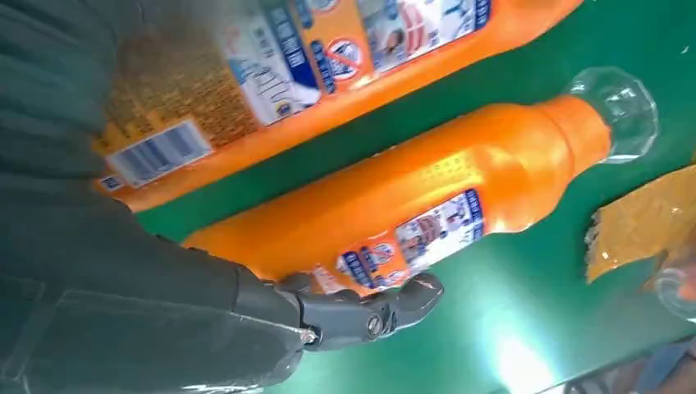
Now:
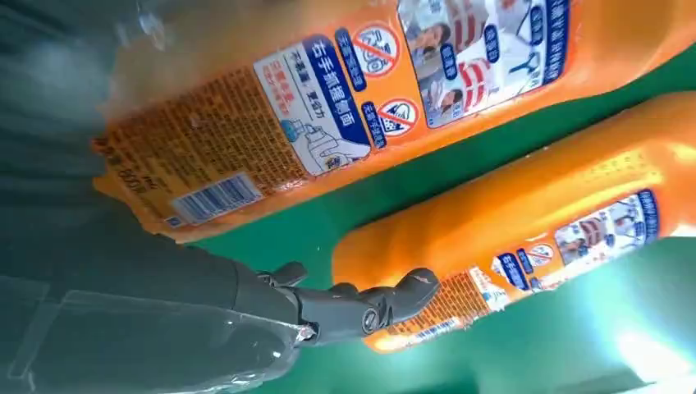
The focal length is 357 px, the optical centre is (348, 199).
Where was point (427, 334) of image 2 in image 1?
hidden
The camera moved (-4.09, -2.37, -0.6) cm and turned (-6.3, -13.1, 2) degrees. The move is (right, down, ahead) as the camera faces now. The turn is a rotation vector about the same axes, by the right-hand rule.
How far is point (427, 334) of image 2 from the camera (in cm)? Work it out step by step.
In image 1: hidden, so can't triangulate
Depth ~ 22.2 cm
